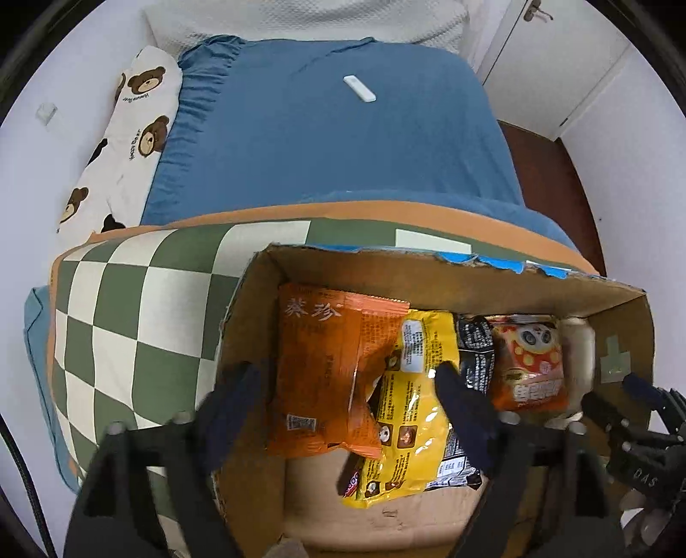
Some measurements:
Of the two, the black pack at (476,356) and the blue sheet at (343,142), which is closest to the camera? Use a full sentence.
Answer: Between the black pack at (476,356) and the blue sheet at (343,142), the one that comes first in depth is the black pack.
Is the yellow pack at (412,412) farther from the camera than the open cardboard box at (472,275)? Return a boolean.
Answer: True
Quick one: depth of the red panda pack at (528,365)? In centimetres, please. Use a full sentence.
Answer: From where the picture was taken, the red panda pack at (528,365) is about 16.2cm away.
